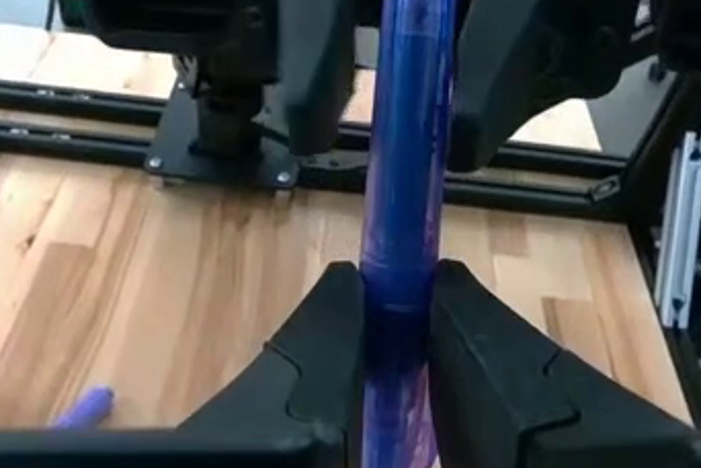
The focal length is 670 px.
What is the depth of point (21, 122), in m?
0.60
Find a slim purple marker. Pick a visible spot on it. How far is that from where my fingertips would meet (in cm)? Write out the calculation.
Where the fingertips would meet: pixel (404, 300), depth: about 11.0 cm
Slim purple marker: pixel (413, 179), depth: about 9.5 cm
Ahead = object depth - fingertip depth = 9.5 - 11.0 = -1.5 cm
Right of the fingertips: about 0.0 cm
Down from the fingertips: about -2.0 cm
Straight-line distance = sqrt(ahead^2 + right^2 + down^2) = sqrt((-1.5)^2 + 0.0^2 + (-2.0)^2) = 2.5 cm
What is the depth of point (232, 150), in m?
0.57
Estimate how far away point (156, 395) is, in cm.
43.7
